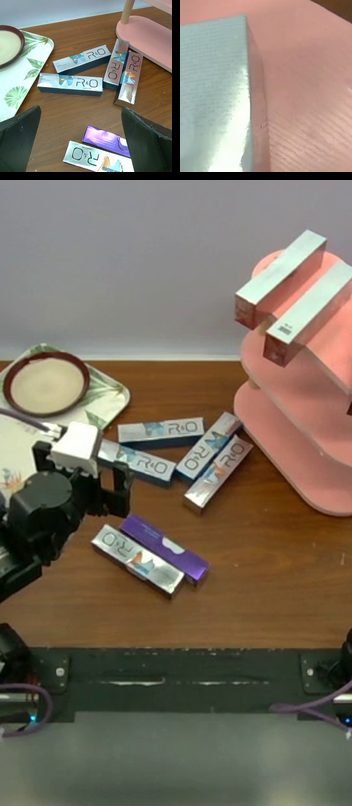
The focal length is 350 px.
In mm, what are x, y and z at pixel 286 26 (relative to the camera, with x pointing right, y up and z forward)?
(11, 35, 221)

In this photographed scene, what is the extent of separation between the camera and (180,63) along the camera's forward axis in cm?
15.5

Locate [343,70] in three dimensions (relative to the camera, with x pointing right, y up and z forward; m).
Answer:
(0.042, 0.008, 0.210)

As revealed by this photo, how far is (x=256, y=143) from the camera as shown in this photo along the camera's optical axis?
0.15 meters

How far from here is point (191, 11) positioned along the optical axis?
23.1 centimetres

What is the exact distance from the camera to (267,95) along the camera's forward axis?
0.21 m

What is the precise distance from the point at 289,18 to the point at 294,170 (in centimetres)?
9.1

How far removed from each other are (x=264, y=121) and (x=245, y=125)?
43mm

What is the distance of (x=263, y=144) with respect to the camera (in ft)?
0.58

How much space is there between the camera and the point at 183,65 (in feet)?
0.51

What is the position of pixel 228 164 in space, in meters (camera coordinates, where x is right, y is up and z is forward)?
(-0.015, -0.032, 0.140)

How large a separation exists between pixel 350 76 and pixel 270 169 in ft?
0.23

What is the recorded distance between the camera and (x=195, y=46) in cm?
15.7

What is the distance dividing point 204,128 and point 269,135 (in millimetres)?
63

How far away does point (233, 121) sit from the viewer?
14.5cm

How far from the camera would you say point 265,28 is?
8.74 inches
